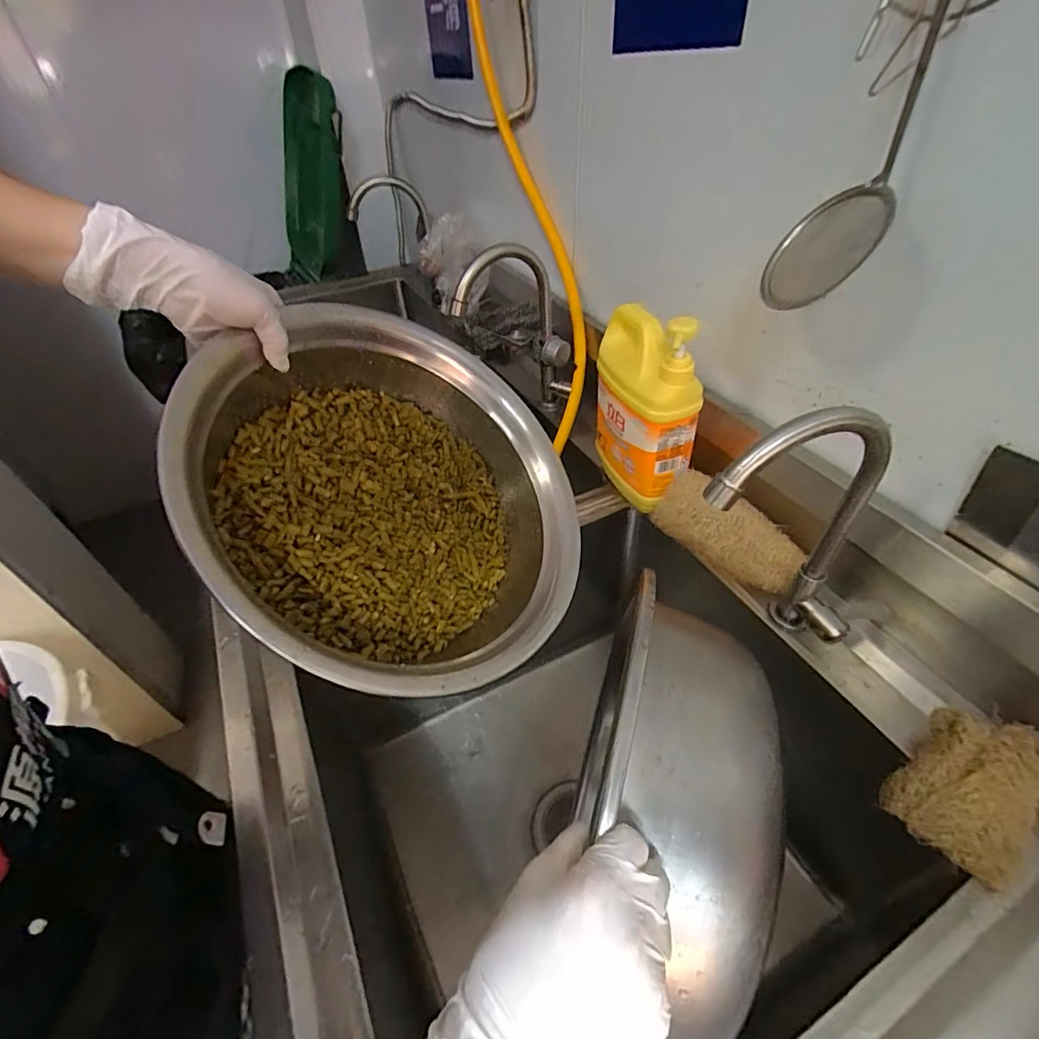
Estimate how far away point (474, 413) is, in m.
0.411
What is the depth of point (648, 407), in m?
0.560
